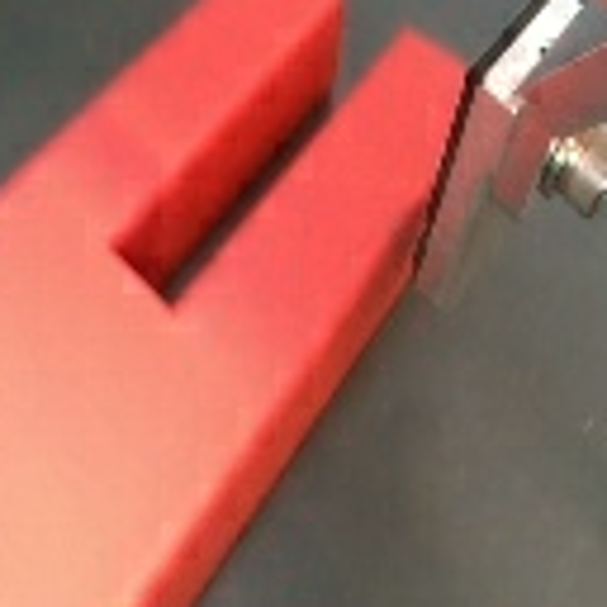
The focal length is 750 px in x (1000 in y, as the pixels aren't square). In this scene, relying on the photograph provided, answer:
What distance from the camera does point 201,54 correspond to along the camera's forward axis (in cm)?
15.6

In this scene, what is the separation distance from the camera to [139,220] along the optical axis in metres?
0.14

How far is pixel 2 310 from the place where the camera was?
12.5cm

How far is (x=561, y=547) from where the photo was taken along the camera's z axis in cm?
14.3

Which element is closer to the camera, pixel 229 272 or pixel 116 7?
pixel 229 272

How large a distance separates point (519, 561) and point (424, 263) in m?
0.04

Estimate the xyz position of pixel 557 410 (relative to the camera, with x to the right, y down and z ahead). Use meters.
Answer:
(0.050, 0.016, 0.155)

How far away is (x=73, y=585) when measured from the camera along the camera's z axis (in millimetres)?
106

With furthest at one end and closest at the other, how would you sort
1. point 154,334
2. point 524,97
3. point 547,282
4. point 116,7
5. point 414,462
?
1. point 116,7
2. point 547,282
3. point 414,462
4. point 154,334
5. point 524,97

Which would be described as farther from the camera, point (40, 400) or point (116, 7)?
point (116, 7)

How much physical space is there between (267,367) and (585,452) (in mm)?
67

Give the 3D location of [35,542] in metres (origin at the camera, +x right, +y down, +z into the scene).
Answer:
(-0.040, 0.027, 0.109)

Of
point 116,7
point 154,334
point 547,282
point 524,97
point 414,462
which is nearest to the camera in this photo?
point 524,97

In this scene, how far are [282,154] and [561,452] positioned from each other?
78 millimetres

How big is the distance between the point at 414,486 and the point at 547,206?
65 millimetres

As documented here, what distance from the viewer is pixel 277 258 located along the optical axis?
0.442 ft

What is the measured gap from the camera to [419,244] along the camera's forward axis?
0.13 metres

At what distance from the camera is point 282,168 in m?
0.17

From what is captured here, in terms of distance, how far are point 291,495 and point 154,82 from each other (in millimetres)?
68

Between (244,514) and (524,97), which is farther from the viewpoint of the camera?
(244,514)

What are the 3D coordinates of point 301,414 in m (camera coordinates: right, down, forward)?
(-0.001, 0.015, 0.134)

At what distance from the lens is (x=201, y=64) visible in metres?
0.15

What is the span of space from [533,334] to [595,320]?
14 millimetres
